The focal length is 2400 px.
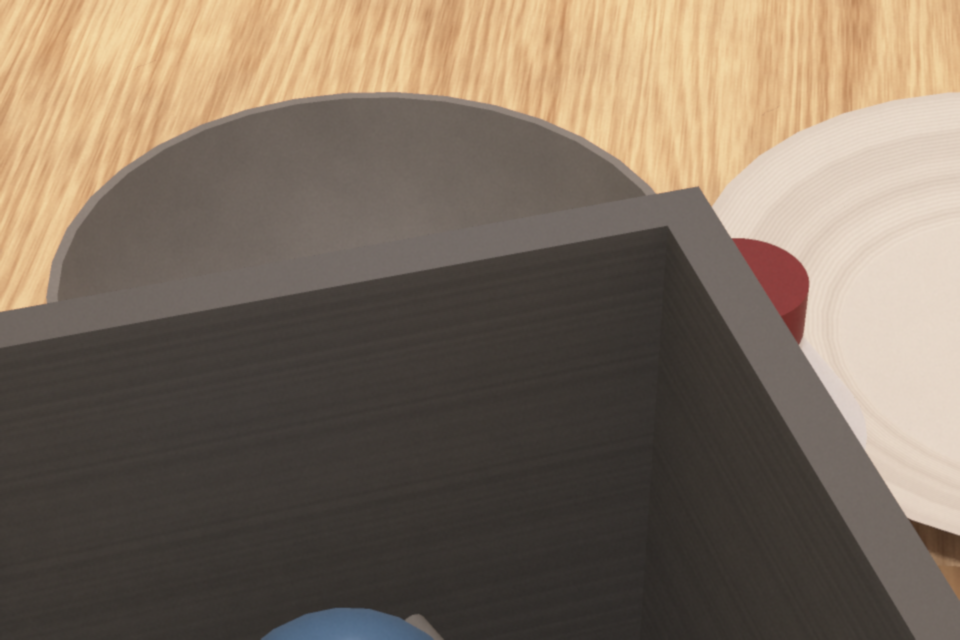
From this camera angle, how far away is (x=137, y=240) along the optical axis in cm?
70.2

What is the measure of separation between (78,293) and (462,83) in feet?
0.721

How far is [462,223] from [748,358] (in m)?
0.346

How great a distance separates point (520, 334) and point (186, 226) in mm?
306

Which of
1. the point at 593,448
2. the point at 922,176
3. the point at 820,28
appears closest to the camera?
the point at 593,448

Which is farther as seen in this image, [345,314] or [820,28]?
[820,28]

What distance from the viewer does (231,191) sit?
72.3 cm

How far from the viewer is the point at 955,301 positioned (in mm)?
749

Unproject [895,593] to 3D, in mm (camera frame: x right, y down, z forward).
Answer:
(61, 40, 352)

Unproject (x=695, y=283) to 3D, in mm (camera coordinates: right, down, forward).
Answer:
(37, -6, 412)

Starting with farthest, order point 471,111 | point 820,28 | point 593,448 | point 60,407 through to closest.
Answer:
point 820,28 → point 471,111 → point 593,448 → point 60,407

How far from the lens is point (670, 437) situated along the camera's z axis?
1.450ft

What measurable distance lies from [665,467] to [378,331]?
0.066 meters

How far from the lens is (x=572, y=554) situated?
0.466 m

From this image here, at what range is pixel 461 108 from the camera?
28.44 inches

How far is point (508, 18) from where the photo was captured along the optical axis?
0.883 meters

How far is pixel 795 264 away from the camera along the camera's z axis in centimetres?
53.9

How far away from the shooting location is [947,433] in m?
0.702

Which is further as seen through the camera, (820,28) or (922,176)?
(820,28)

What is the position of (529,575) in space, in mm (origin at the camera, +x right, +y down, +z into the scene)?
(10, 50, 466)

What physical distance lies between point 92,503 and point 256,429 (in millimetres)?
31
